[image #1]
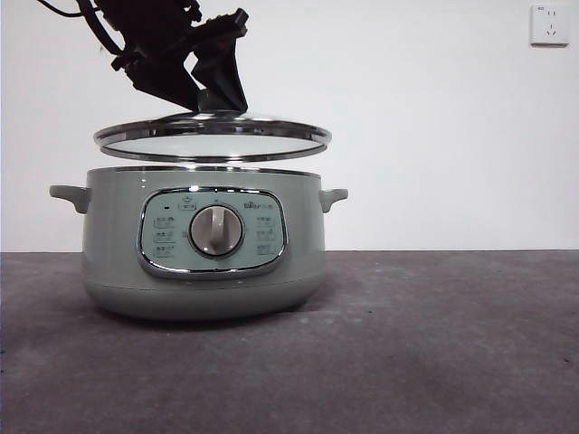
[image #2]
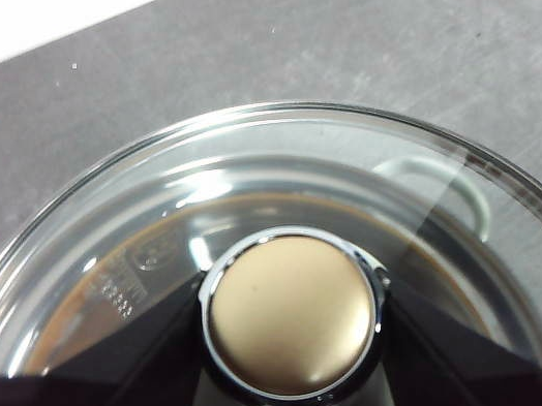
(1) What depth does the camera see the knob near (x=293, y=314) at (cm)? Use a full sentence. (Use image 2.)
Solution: Seen from the camera, the knob near (x=293, y=314) lies at a depth of 9.9cm.
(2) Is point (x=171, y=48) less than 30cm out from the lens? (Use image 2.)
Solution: No
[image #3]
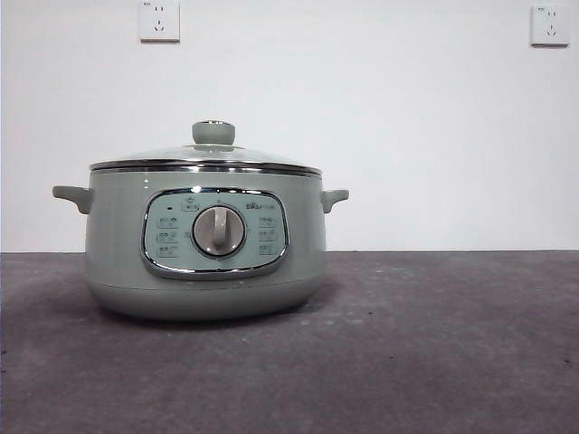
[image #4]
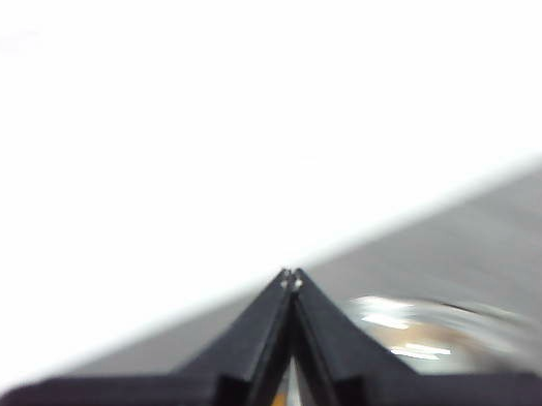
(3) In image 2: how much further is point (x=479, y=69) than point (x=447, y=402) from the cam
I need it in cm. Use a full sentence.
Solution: The front-to-back separation from point (x=447, y=402) back to point (x=479, y=69) is 39.9cm.
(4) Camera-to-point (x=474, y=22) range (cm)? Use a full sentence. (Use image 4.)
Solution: The depth of point (x=474, y=22) is 87.1cm.
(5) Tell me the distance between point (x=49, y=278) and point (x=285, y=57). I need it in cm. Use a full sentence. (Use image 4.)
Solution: Taking depth into account, point (x=49, y=278) and point (x=285, y=57) are 49.8cm apart.
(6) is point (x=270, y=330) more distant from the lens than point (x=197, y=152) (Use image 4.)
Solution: No
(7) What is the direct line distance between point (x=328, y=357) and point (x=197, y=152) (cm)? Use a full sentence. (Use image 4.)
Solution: The direct distance between point (x=328, y=357) and point (x=197, y=152) works out to 68.8cm.
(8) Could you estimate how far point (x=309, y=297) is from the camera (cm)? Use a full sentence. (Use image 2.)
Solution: Point (x=309, y=297) sits 10.0cm from the camera.
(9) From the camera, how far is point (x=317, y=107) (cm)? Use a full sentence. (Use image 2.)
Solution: The range from the camera to point (x=317, y=107) is 19.3cm.
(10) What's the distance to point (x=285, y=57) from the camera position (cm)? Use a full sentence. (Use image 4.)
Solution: Point (x=285, y=57) lies at roughly 74.8cm from the camera.
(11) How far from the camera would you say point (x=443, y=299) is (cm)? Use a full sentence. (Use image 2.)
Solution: The distance from the camera to point (x=443, y=299) is 16.0cm.
